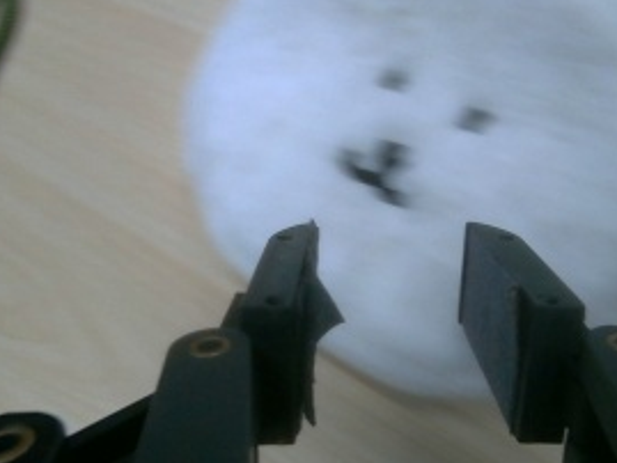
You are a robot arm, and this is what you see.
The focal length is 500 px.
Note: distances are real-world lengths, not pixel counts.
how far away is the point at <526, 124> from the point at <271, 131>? 0.081 m.
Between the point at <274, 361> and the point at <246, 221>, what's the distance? 0.095 m.
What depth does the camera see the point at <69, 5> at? 0.218 m.
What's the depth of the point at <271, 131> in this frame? 0.170 m.
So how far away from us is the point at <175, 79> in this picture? 0.192 m.
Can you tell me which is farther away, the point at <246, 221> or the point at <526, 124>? The point at <246, 221>.
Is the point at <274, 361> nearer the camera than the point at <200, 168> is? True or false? True.
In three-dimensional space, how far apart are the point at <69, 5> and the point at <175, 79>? 0.069 m.
